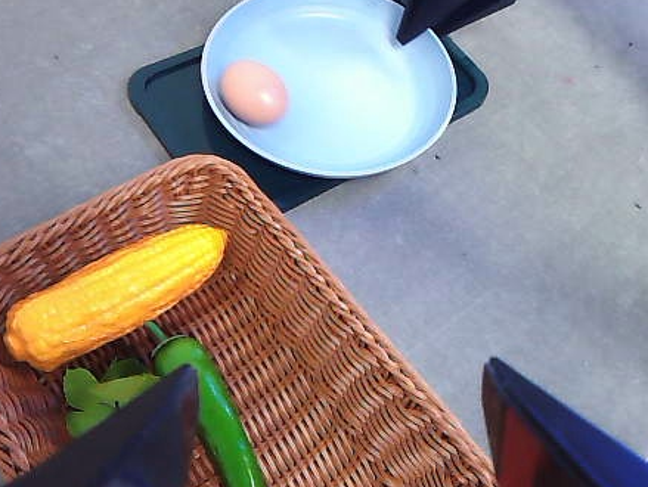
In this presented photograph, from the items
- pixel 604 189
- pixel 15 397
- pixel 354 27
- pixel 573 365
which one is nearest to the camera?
pixel 15 397

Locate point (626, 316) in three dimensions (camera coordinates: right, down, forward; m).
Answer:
(0.223, 0.054, 0.489)

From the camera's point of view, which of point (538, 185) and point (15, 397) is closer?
point (15, 397)

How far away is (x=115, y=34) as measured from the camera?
56.1 cm

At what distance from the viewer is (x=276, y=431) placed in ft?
1.342

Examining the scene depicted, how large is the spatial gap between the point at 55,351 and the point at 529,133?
0.403 metres

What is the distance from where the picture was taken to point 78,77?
53.4cm

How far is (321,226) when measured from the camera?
1.622 ft

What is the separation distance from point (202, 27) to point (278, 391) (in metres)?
0.328

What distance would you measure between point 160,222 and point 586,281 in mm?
312

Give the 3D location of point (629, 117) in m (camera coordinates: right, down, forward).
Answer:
(0.273, -0.113, 0.588)

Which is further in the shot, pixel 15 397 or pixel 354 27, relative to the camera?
pixel 354 27

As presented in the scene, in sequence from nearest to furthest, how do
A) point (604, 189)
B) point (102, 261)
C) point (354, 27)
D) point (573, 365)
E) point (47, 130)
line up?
1. point (102, 261)
2. point (573, 365)
3. point (47, 130)
4. point (604, 189)
5. point (354, 27)

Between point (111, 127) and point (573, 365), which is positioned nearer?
point (573, 365)

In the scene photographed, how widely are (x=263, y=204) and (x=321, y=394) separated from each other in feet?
0.408

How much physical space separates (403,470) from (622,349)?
194 mm

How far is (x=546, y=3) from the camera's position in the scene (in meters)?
0.647

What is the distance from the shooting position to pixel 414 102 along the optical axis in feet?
1.810

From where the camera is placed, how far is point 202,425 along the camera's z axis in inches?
14.92

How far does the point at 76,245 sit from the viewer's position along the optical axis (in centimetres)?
41.2

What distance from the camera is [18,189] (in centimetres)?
48.0

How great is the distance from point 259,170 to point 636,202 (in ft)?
1.013

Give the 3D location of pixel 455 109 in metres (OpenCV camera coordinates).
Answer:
(0.111, -0.113, 0.560)
